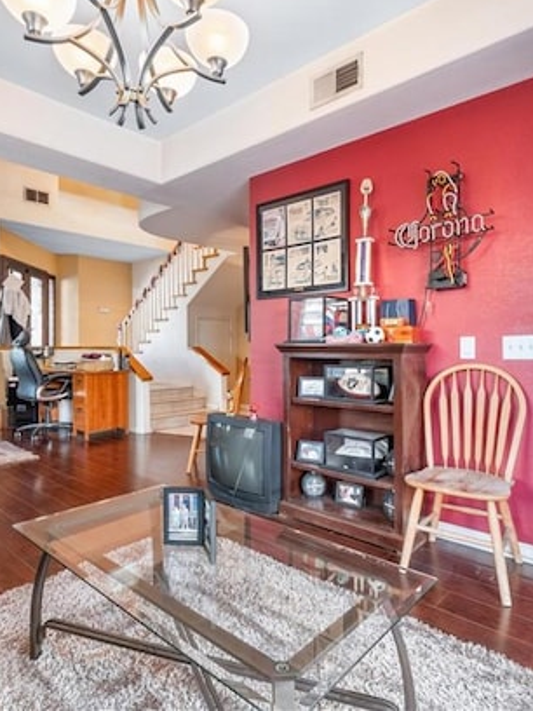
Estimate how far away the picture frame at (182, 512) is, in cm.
172.9
